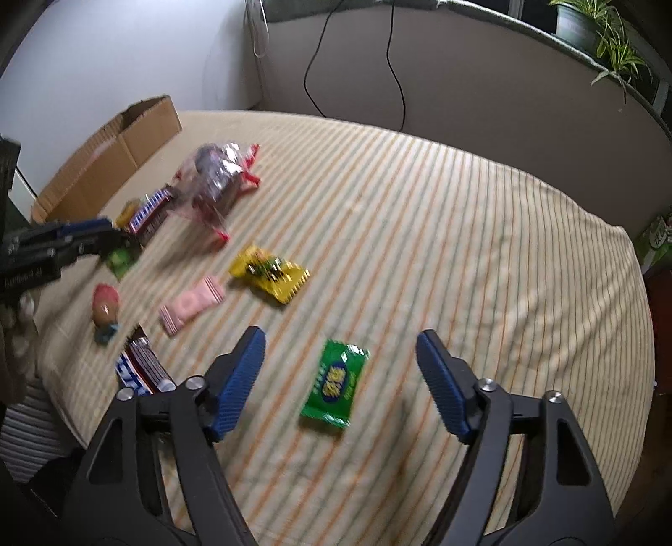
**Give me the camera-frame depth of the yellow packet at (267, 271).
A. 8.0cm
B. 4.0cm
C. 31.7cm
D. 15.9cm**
D.

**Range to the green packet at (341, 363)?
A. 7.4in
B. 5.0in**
B.

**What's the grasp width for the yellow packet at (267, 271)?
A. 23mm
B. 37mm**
A.

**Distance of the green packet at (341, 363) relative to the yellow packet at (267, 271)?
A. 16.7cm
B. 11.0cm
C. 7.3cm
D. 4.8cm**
C.

